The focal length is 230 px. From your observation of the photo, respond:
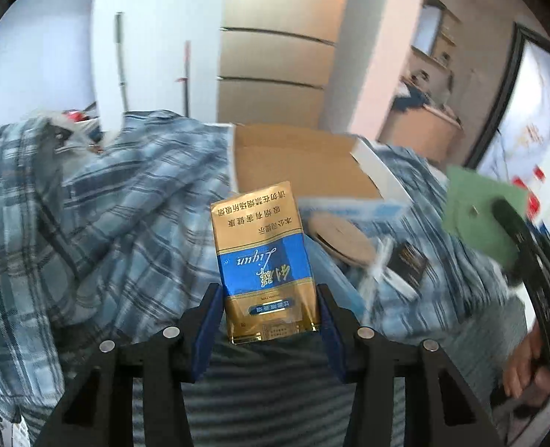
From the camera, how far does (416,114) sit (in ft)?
3.843

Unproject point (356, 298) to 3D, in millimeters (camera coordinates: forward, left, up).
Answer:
(163, -64, -58)

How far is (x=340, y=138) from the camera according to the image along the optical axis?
38.9 cm

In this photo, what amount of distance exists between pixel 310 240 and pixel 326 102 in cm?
160.8

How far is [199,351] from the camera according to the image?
0.070 meters

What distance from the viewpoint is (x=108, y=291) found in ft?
0.485

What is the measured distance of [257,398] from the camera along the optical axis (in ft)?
0.352

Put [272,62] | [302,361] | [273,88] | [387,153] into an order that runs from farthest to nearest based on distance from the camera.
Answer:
1. [273,88]
2. [272,62]
3. [387,153]
4. [302,361]

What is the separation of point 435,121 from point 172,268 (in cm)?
180.0

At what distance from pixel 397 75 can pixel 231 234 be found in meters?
1.450

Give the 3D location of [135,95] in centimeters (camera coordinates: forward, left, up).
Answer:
(117.7, 95.7, 89.7)

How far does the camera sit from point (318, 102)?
102.7cm

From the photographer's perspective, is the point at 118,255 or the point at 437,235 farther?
the point at 437,235

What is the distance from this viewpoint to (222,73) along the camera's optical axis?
33.32 inches

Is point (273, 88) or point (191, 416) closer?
point (191, 416)

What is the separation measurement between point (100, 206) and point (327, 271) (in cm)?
24.8

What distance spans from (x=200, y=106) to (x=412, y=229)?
1.535 meters

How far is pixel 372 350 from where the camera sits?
65mm

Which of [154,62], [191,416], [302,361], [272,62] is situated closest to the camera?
[191,416]

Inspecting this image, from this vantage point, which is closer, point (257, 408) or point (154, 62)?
point (257, 408)

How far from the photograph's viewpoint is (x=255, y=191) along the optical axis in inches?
5.04

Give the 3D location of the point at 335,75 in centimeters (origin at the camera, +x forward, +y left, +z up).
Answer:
(129.3, -42.6, 102.6)

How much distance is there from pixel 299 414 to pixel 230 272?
102 millimetres
